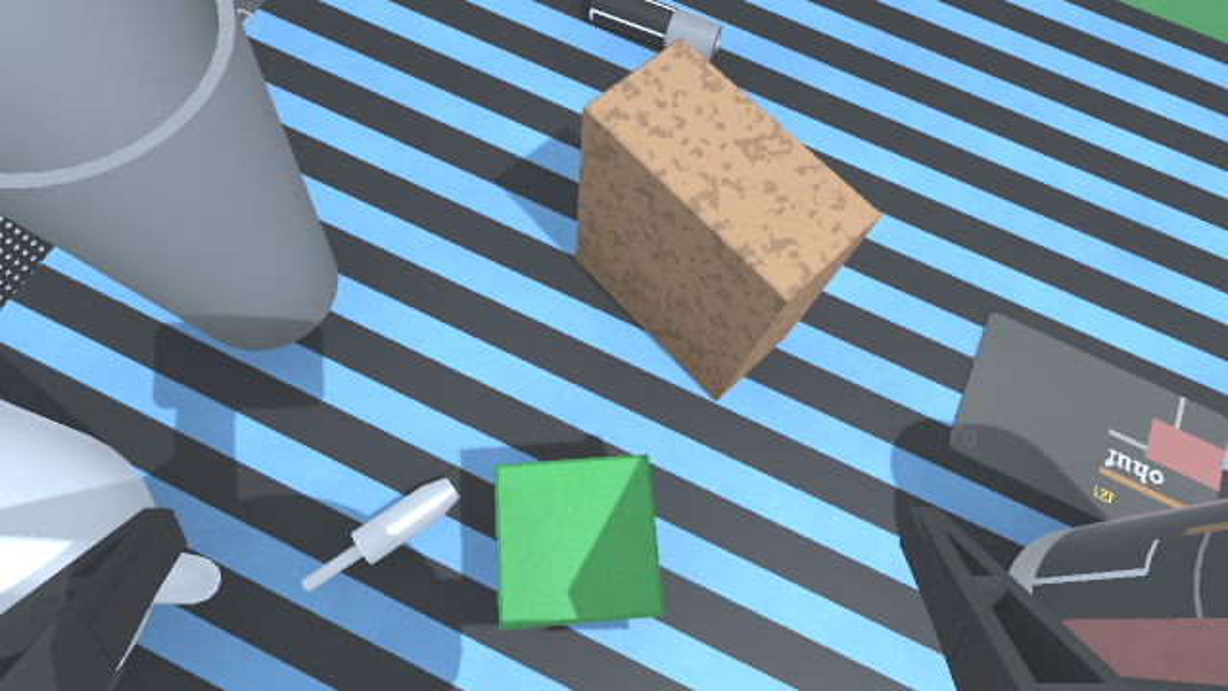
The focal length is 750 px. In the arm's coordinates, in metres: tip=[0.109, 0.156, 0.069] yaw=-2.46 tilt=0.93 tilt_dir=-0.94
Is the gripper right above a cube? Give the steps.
Cube: pixel (576, 542)
Going straight down, the gripper lands at: (548, 564)
Error right in the picture ≈ 0.006 m
Error up in the picture ≈ 0.006 m
Picture right, in the arm's axes = (cos(yaw), sin(yaw)) = (cos(-2.46), sin(-2.46)) = (-0.777, -0.630)
Picture up, in the arm's axes = (-sin(yaw), cos(yaw)) = (0.630, -0.777)
Move = error right * picture right + error up * picture up = 0.006 * (-0.777, -0.630) + 0.006 * (0.630, -0.777) = (-0.001, -0.008) m
New position = tip + move = (0.109, 0.156) + (-0.001, -0.008) = (0.108, 0.148) m
Length of the move = sqrt((-0.001)^2 + (-0.008)^2) = 0.008 m
Lined up (within 0.02 m)? 0.008 < 0.02, so yes
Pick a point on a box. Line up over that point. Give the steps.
Box: pixel (707, 215)
Going straight down, the gripper lands at: (548, 564)
Error right in the picture ≈ 0.034 m
Error up in the picture ≈ 0.074 m
Picture right, in the arm's axes = (cos(yaw), sin(yaw)) = (cos(-2.46), sin(-2.46)) = (-0.777, -0.630)
Picture up, in the arm's axes = (-sin(yaw), cos(yaw)) = (0.630, -0.777)
Move = error right * picture right + error up * picture up = 0.034 * (-0.777, -0.630) + 0.074 * (0.630, -0.777) = (0.020, -0.079) m
New position = tip + move = (0.109, 0.156) + (0.020, -0.079) = (0.129, 0.077) m
Length of the move = sqrt(0.020^2 + (-0.079)^2) = 0.081 m
Lined up to begin with (within 0.02 m)? 0.081 >= 0.02, so no
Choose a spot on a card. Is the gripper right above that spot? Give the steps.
Card: pixel (1085, 427)
Going straight down, the gripper lands at: (548, 564)
Error right in the picture ≈ 0.175 m
Error up in the picture ≈ 0.047 m
Picture right, in the arm's axes = (cos(yaw), sin(yaw)) = (cos(-2.46), sin(-2.46)) = (-0.777, -0.630)
Picture up, in the arm's axes = (-sin(yaw), cos(yaw)) = (0.630, -0.777)
Move = error right * picture right + error up * picture up = 0.175 * (-0.777, -0.630) + 0.047 * (0.630, -0.777) = (-0.106, -0.147) m
New position = tip + move = (0.109, 0.156) + (-0.106, -0.147) = (0.003, 0.009) m
Length of the move = sqrt((-0.106)^2 + (-0.147)^2) = 0.181 m
Lined up (within 0.02 m)? 0.181 >= 0.02, so no
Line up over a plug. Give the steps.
Plug: pixel (390, 528)
Going straight down, the gripper lands at: (548, 564)
Error right in the picture ≈ -0.046 m
Error up in the picture ≈ 0.012 m
Picture right, in the arm's axes = (cos(yaw), sin(yaw)) = (cos(-2.46), sin(-2.46)) = (-0.777, -0.630)
Picture up, in the arm's axes = (-sin(yaw), cos(yaw)) = (0.630, -0.777)
Move = error right * picture right + error up * picture up = -0.046 * (-0.777, -0.630) + 0.012 * (0.630, -0.777) = (0.043, 0.020) m
New position = tip + move = (0.109, 0.156) + (0.043, 0.020) = (0.152, 0.176) m
Length of the move = sqrt(0.043^2 + 0.020^2) = 0.047 m
Lined up to begin with (within 0.02 m)? 0.047 >= 0.02, so no
